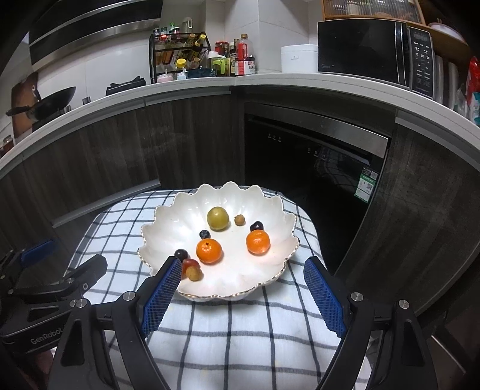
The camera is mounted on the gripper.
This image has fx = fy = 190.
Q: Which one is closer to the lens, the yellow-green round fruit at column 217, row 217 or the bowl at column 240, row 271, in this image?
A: The bowl
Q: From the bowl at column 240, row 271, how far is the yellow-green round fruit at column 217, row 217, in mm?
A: 126 millimeters
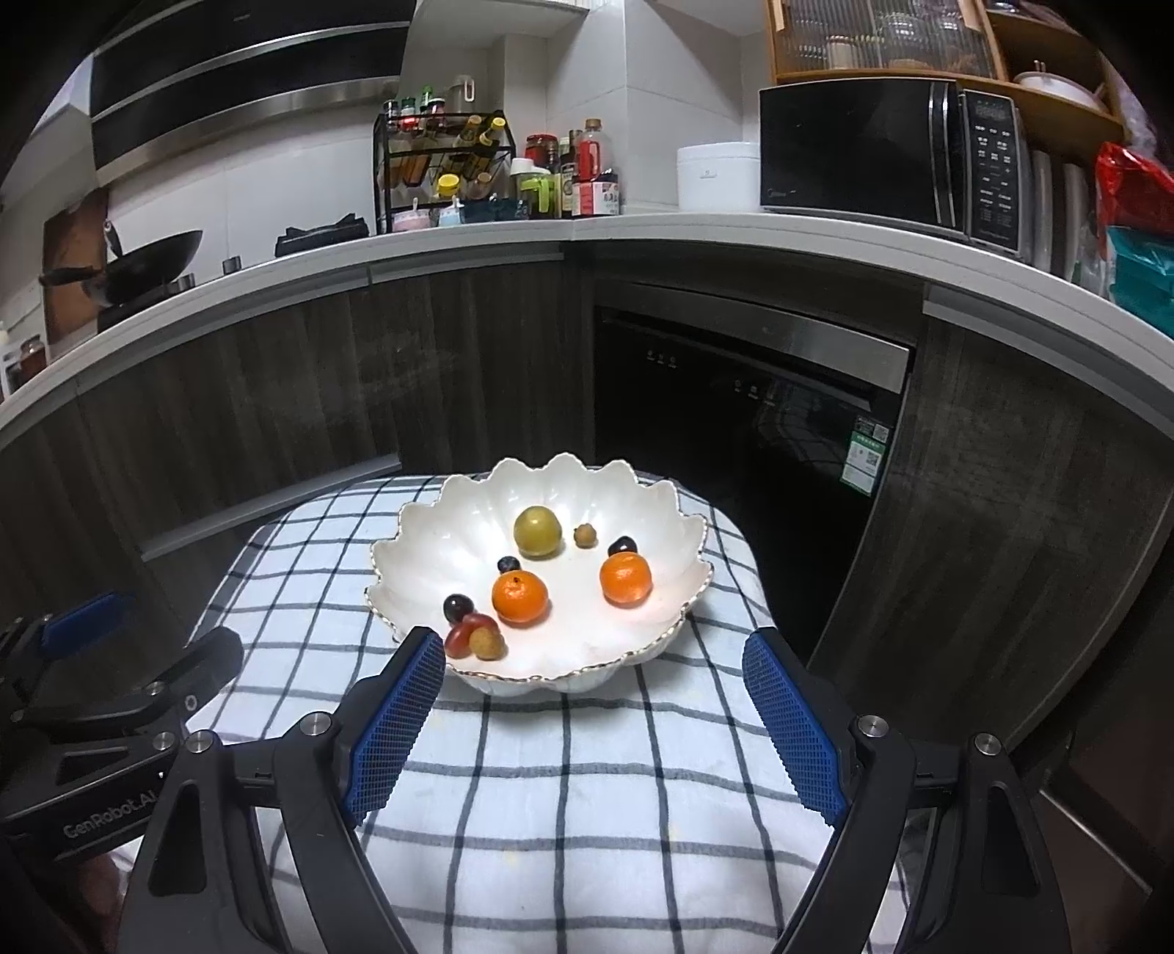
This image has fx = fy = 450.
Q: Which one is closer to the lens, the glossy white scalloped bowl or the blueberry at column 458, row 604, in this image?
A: The blueberry
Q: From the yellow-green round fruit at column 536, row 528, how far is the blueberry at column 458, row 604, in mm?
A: 109 millimeters
